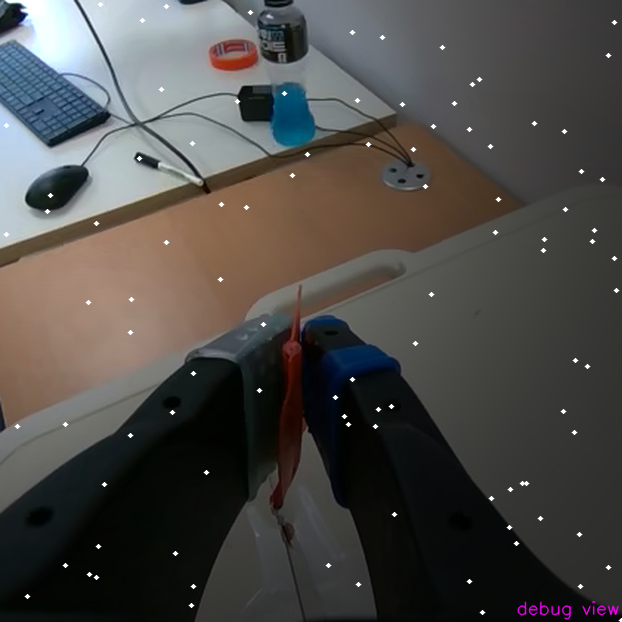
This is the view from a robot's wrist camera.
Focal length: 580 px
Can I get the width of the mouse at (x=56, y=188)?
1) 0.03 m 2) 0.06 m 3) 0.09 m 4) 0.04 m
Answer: 2
